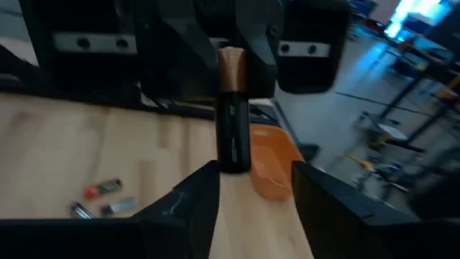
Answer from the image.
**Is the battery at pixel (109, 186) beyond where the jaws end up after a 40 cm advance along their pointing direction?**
No.

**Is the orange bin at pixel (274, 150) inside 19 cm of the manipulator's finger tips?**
No.

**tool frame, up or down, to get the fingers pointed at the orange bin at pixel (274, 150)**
down

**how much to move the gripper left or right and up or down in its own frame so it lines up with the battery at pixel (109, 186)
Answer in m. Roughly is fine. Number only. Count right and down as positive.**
(-0.19, 0.14)

